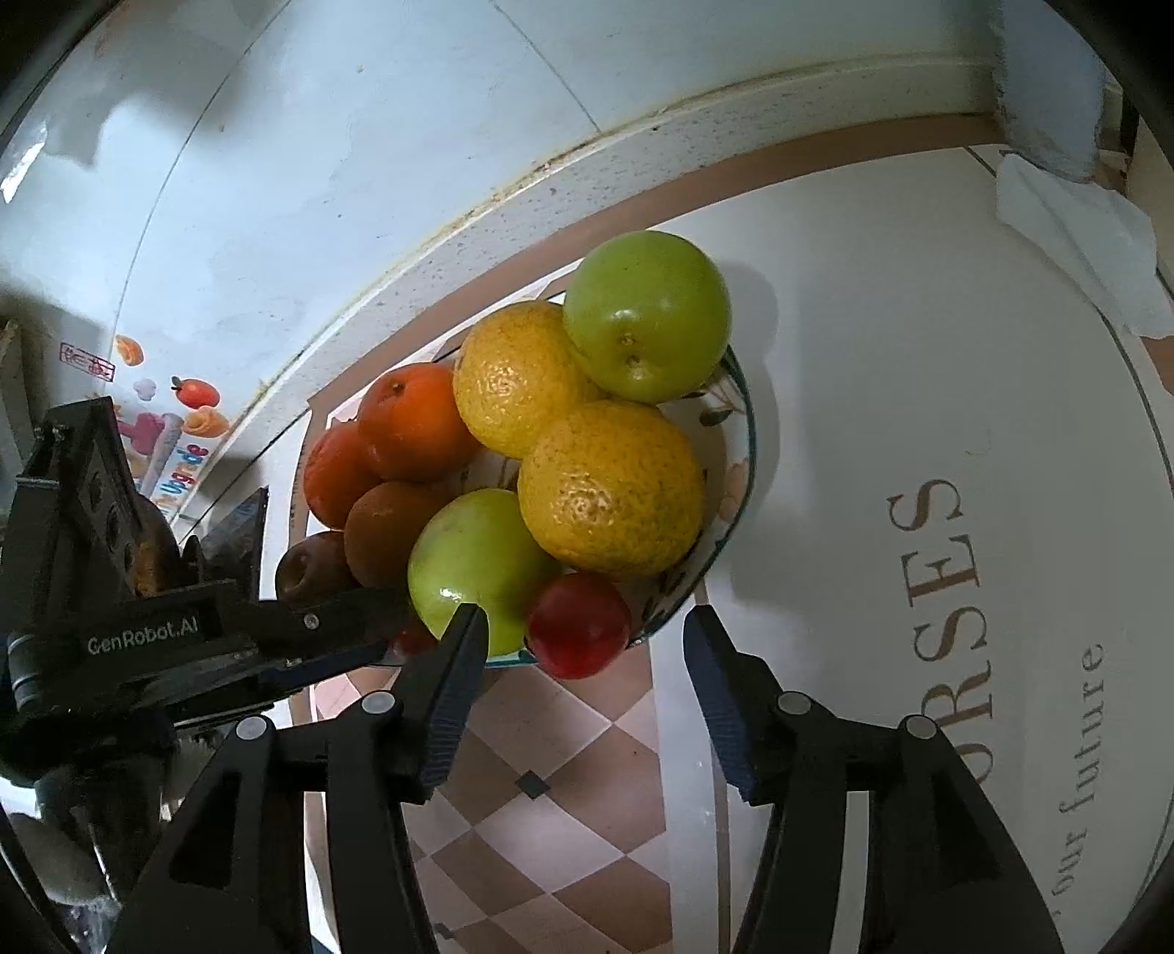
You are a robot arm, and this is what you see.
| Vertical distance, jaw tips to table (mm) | 45 |
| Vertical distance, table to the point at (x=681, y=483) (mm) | 50 |
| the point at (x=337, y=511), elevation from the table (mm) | 45 |
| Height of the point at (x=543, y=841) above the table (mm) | 0 |
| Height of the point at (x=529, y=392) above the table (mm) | 56 |
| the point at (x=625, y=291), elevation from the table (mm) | 76 |
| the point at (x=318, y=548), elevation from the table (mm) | 58 |
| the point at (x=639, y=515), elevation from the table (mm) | 55 |
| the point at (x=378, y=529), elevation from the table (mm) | 55 |
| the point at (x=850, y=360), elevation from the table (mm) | 0 |
